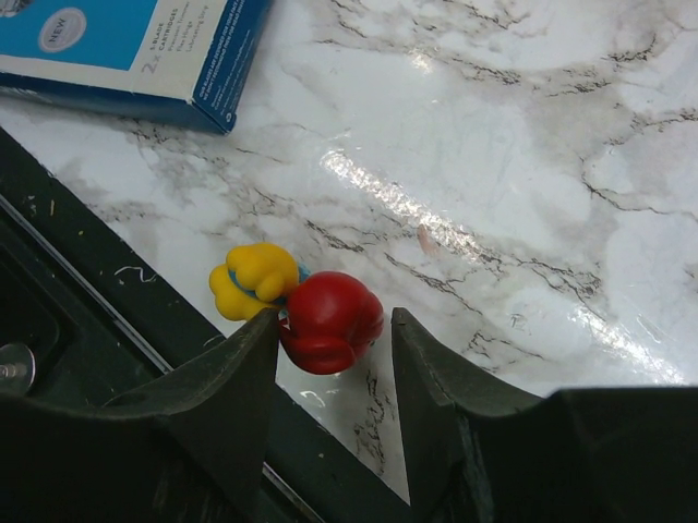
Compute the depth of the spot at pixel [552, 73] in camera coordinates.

0.183 m.

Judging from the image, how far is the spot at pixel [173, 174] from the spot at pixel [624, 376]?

0.224 m.

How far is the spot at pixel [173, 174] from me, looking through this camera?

0.223 m.

